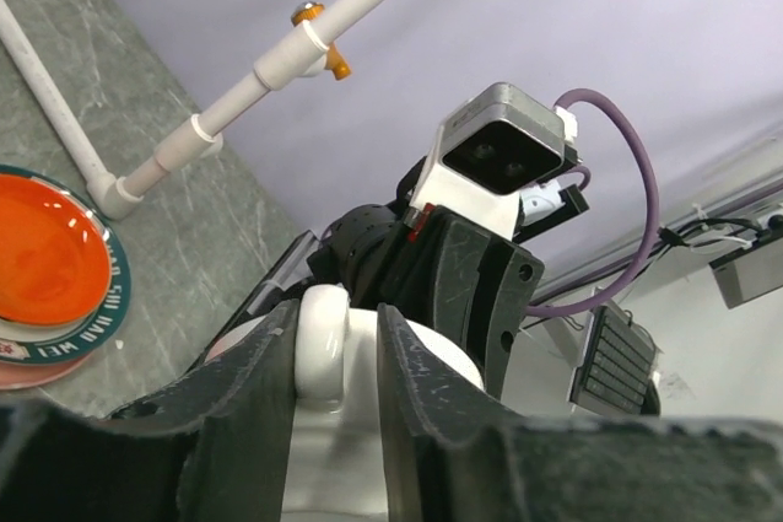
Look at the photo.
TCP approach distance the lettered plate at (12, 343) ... 132 mm
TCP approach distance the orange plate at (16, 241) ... 220 mm
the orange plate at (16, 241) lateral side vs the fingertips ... left
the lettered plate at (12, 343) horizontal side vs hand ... left
